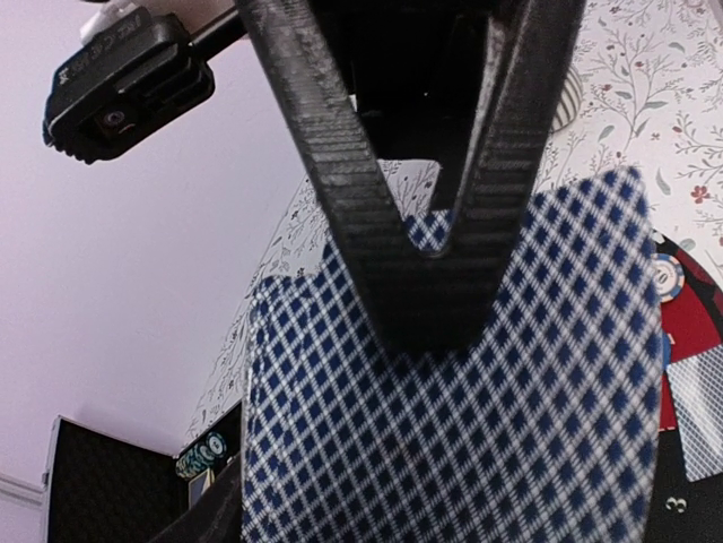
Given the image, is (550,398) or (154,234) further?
(154,234)

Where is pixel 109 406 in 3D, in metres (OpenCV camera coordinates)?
(-0.408, 0.228, 0.511)

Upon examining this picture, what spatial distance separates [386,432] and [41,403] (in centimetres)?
65.1

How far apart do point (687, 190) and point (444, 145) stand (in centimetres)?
27.8

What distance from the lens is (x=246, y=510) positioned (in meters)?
0.062

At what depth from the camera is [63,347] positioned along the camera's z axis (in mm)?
464

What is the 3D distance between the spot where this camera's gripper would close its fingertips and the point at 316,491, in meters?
0.036

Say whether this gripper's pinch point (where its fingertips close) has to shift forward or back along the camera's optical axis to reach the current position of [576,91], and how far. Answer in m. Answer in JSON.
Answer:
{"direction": "forward", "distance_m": 0.242}

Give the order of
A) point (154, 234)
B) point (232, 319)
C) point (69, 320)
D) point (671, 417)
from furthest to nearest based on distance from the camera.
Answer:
point (232, 319) > point (154, 234) > point (69, 320) > point (671, 417)

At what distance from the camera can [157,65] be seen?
0.286 ft

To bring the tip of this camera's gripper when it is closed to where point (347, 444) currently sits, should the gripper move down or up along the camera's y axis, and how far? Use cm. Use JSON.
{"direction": "up", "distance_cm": 2.1}

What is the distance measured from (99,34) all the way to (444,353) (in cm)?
11.9

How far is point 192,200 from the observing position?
59.8cm

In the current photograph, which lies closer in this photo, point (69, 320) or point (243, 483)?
point (243, 483)

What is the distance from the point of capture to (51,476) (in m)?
0.329

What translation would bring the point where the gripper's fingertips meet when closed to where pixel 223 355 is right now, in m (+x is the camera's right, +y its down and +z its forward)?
(-0.235, 0.102, 0.536)

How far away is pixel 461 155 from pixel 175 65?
9.6 centimetres

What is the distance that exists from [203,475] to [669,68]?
788mm

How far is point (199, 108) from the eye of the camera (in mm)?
584

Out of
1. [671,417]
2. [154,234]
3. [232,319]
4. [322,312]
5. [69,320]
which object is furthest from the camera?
[232,319]

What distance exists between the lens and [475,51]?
0.311 feet

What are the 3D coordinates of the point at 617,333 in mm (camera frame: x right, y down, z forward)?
(40, 10, 50)

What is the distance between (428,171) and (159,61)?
1.414 ft

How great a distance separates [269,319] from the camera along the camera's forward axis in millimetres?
75

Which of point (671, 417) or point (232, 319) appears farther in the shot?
point (232, 319)

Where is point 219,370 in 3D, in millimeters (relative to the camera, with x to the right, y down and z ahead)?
(-238, 177, 616)

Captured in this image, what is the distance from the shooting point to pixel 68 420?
0.403 m
